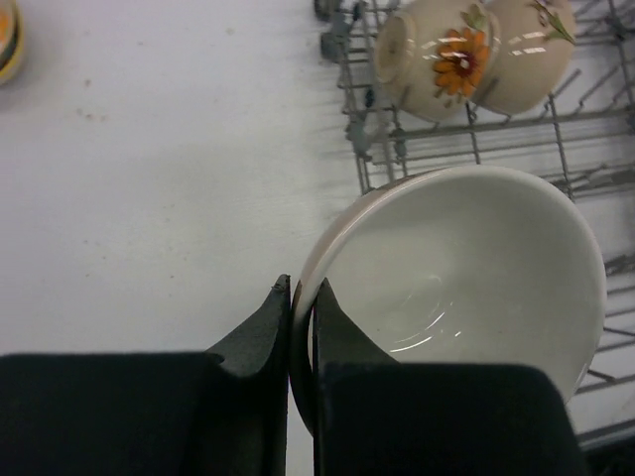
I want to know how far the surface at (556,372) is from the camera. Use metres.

0.151 m

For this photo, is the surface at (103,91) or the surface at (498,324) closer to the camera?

the surface at (498,324)

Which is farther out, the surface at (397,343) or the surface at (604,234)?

the surface at (604,234)

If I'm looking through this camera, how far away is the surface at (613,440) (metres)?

0.463 m

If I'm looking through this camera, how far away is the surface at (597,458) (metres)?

0.459 m

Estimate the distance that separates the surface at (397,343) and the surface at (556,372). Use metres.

0.065 m

